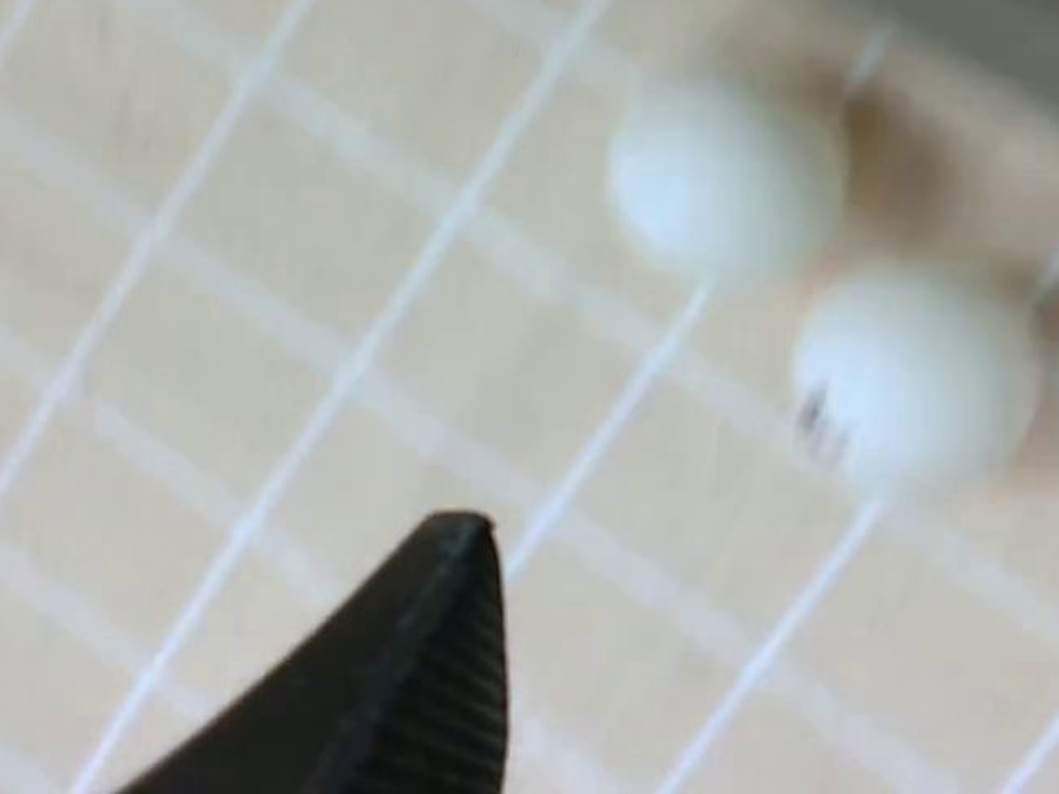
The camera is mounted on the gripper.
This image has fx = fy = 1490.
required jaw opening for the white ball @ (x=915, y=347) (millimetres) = 38
